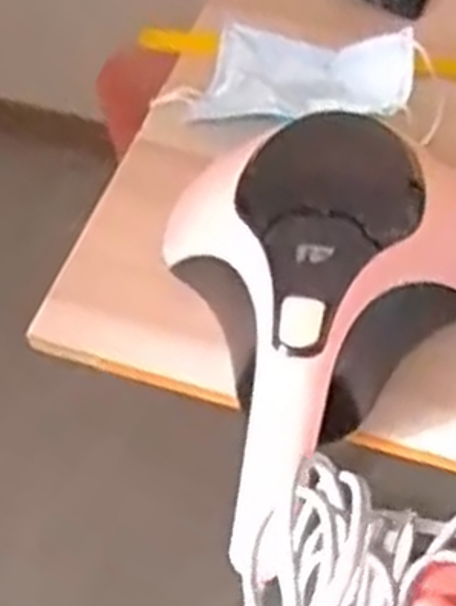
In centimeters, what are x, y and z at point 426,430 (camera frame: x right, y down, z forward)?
(12.4, 8.0, 66.9)

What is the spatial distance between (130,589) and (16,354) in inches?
13.20

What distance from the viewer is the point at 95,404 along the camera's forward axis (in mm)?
1309

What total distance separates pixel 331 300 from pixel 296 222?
0.061 m

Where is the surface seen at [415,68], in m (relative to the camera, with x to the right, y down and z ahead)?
(0.137, -0.170, 0.807)

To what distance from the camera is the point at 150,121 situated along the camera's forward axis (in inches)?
33.57

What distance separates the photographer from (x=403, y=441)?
66.6cm

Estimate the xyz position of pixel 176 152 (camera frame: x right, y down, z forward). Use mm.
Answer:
(-38, -114, 852)

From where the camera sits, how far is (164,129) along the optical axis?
85.3cm

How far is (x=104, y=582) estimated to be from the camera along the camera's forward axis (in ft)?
4.001

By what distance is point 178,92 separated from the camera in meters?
0.858

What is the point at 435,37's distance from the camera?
0.890m

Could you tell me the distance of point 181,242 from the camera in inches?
28.43

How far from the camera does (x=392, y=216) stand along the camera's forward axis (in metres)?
0.630

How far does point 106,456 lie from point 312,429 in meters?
0.754

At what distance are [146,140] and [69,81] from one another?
84.2cm
